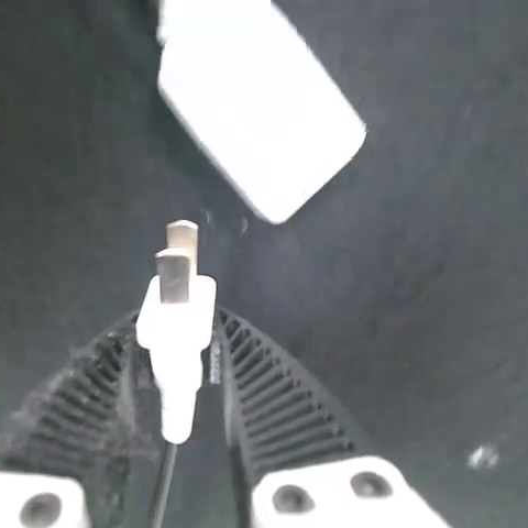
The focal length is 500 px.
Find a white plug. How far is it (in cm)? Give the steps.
Location: (175, 321)
Edge pixels: (136, 323), (211, 339)
Size in pixels = √((211 − 136)² + (339 − 323)²) = 77 px
True size ≈ 1.8 cm
Distance = focal length × true size ÷ size in pixels = 500 × 1.8 ÷ 77 = 11.7 cm
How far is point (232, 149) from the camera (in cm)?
12.3
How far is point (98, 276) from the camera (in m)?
0.142
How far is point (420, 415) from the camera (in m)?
0.170
